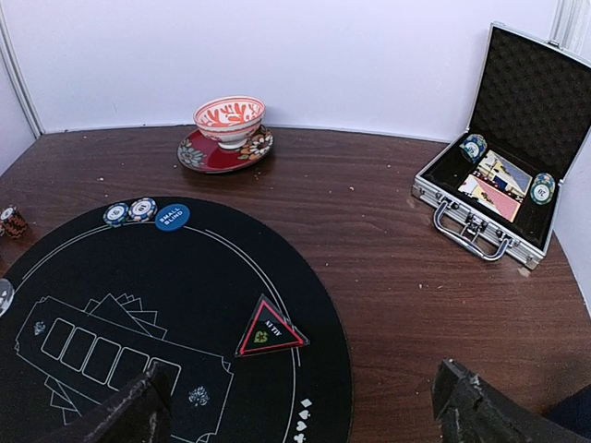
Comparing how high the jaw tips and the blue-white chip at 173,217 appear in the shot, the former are lower.
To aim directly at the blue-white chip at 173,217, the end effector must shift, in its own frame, down.
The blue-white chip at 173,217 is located 0.343 m from the end effector's fingertips.
